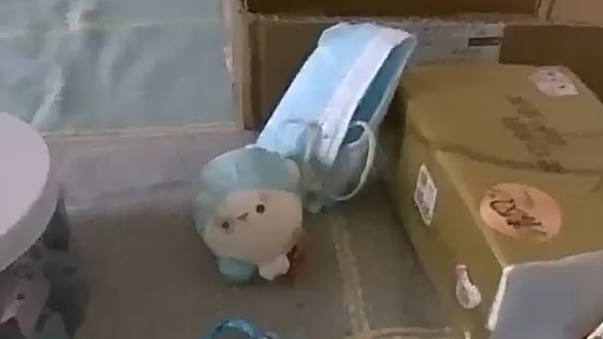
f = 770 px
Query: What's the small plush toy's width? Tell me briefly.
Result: 0.044 m wide.
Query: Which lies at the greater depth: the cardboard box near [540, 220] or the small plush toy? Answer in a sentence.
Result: The small plush toy is deeper.
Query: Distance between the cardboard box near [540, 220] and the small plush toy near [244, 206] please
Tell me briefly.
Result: 0.114 m or so.
